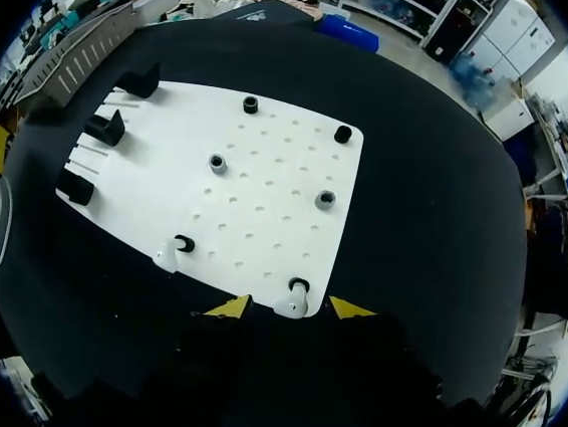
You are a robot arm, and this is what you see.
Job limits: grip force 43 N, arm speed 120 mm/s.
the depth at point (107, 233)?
around 13.7 cm
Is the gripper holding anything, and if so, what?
Nothing that can be seen
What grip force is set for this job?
43 N
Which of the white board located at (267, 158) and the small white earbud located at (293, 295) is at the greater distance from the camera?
the white board
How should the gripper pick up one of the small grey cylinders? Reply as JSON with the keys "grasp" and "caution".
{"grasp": "Close the fingers on opposite sides of the cylinder and lift straight up", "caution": "Avoid knocking the nearby pieces or shifting what it stands on"}
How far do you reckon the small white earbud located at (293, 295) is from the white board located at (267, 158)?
around 10.0 cm
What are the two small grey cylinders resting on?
The white board with dimples
